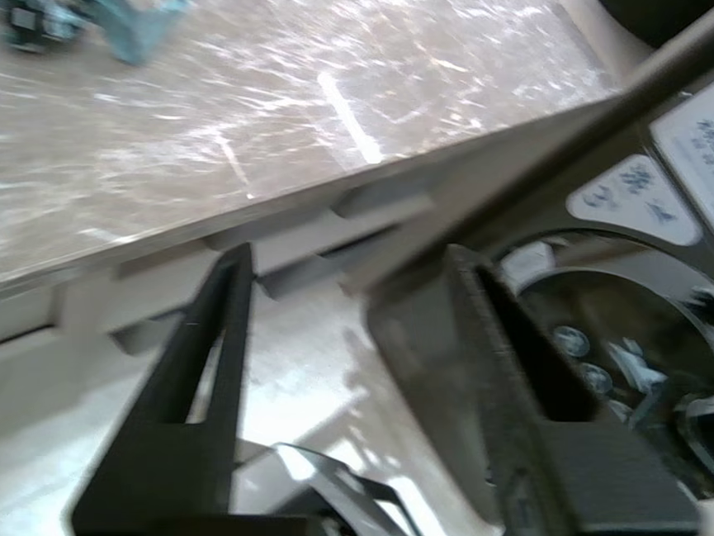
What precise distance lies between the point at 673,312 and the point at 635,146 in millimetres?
267

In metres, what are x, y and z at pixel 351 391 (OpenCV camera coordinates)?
(-0.021, 0.325, 1.413)

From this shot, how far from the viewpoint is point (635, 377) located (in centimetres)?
97.0

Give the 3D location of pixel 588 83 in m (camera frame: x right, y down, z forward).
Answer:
(0.333, -0.267, 0.826)

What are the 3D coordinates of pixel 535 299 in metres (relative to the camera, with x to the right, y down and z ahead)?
(0.326, 0.059, 1.040)

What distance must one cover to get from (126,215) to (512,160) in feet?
2.493

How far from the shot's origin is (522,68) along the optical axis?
76.2 centimetres

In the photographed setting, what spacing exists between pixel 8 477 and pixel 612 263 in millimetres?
1178

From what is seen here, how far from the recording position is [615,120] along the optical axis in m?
0.872

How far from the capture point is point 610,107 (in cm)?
87.6

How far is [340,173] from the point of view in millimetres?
527

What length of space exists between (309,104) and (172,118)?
14.6cm

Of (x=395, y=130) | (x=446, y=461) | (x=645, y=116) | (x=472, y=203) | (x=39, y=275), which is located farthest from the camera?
(x=446, y=461)

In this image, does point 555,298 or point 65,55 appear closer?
point 65,55

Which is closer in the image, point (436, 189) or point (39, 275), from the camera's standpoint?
point (39, 275)

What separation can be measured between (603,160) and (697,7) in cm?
22.6

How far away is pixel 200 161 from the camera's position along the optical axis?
0.458m

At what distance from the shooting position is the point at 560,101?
0.769 m

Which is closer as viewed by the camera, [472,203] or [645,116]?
[645,116]

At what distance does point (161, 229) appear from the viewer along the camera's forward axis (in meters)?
0.412

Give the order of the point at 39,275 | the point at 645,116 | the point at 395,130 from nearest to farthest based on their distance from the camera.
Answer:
the point at 39,275
the point at 395,130
the point at 645,116

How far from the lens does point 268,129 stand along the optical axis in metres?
0.510

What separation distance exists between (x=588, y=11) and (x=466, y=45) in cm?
29.7
